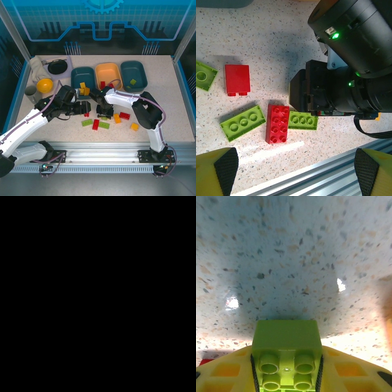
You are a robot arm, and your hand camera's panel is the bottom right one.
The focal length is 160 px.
How far apart are the light green brick at (286, 349) and the worktop at (276, 256) in real space, point to point (millimetres)?

Close to 43 millimeters.

How far off is the surface at (319, 222) from the surface at (249, 302) (millimetres)?

roughly 53 millimeters

Please estimate how far the surface at (366, 271) lies from the surface at (285, 320). Answer in millimetres.

roughly 48 millimeters

The light green brick at (286, 349) — depth (millimetres)?

Looks like 72 millimeters.

Along the viewing direction, how far away is the worktop at (276, 256) (millimetres)?

I'd say 74 millimeters.

Compute the depth of the surface at (249, 302) in camera coordinates. Answer in millimetres.

About 86 millimeters.

is the surface at (235, 238) further away than 50 millimeters from cam

yes

